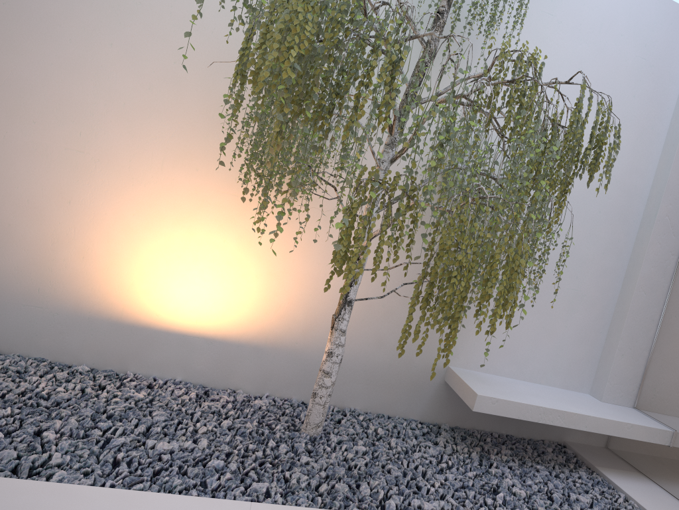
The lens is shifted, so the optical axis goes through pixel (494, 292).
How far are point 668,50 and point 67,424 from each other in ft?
14.0

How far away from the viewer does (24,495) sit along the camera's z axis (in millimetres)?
1794

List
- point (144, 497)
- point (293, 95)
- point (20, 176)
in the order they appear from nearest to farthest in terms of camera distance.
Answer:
1. point (144, 497)
2. point (293, 95)
3. point (20, 176)

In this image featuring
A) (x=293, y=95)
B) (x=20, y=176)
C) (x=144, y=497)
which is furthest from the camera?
(x=20, y=176)

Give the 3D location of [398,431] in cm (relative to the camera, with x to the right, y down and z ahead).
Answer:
(-60, 87, 352)

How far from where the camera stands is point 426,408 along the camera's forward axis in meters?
3.87

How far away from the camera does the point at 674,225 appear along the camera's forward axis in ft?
13.6

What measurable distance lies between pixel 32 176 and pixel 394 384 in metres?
2.33

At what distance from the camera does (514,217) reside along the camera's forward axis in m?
2.35

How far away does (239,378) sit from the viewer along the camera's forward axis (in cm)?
344

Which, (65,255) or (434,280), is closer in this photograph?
(434,280)

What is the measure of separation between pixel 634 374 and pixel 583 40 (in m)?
2.44

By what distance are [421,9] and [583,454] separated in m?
3.22

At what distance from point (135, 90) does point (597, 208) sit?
2.98m

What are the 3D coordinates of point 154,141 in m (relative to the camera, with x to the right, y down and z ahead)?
(-1.94, -0.85, 3.14)

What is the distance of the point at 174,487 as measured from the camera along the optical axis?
84.3 inches

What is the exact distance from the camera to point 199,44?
3152 millimetres

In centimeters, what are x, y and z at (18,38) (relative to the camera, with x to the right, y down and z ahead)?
(-249, -131, 288)

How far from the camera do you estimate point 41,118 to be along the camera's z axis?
296 cm

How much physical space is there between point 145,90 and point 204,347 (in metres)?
1.49

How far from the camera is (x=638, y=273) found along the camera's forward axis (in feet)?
13.5

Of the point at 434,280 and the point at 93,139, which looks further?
the point at 93,139

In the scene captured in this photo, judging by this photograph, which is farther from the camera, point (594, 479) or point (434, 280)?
point (594, 479)
